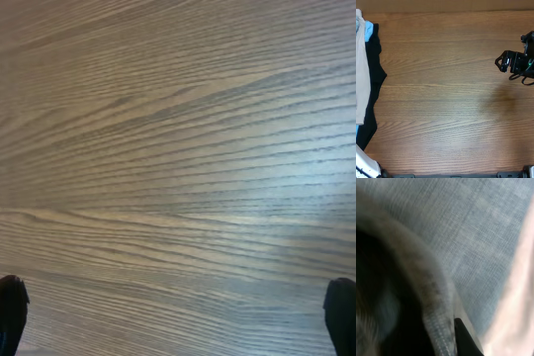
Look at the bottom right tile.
what is distance of the surface at (526, 287) to the camera
137 mm.
How far is the denim seen at (480, 237) located from the surface at (513, 277)?
48 mm.
If you stretched a string from the surface at (526, 287) straight to the surface at (391, 285), how long would it be?
111 mm.
Depth-wise, the surface at (404, 319) or the surface at (533, 227): which comes first?
The surface at (404, 319).
I want to know how far the denim seen at (480, 237) is from the camera.
112 mm.
